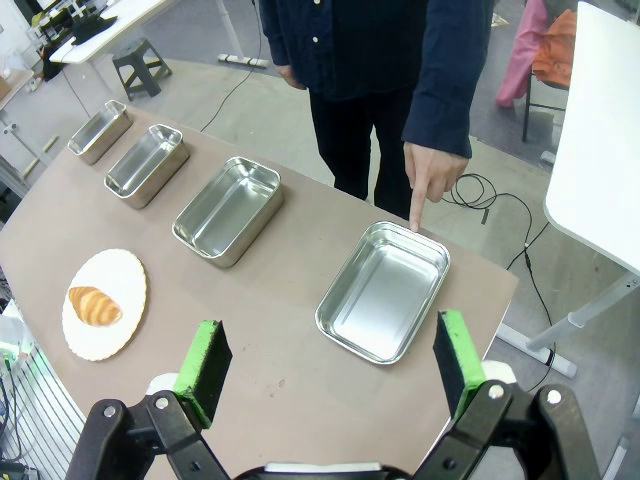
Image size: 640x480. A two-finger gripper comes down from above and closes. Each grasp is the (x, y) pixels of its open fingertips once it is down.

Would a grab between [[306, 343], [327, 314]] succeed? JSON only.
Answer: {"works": false, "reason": "finger_hits_object"}

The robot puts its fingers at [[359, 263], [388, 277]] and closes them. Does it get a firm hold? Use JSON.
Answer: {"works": false, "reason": "too_narrow"}

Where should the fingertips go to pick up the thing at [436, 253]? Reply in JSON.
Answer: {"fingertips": [[337, 262], [366, 276]]}

